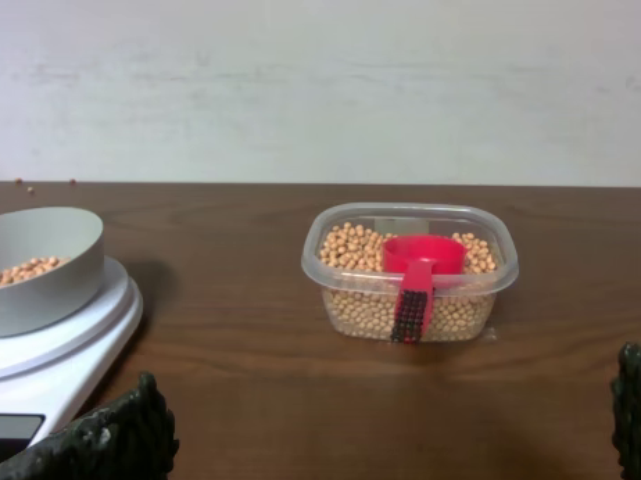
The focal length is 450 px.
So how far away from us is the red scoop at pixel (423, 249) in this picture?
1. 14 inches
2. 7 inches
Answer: 1. 14 inches
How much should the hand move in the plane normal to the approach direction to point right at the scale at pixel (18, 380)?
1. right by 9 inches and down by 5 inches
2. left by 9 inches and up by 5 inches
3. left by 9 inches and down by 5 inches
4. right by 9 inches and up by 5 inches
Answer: 3. left by 9 inches and down by 5 inches
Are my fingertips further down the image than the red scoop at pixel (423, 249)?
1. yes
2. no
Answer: 1. yes
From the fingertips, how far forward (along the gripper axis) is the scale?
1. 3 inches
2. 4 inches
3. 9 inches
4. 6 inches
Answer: 4. 6 inches
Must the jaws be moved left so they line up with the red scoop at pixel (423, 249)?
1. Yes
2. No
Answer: 2. No
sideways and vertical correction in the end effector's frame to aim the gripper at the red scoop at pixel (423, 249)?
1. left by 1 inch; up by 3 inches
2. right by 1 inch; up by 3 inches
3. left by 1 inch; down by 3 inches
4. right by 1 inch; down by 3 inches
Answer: 4. right by 1 inch; down by 3 inches
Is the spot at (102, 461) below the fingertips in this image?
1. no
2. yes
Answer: 2. yes
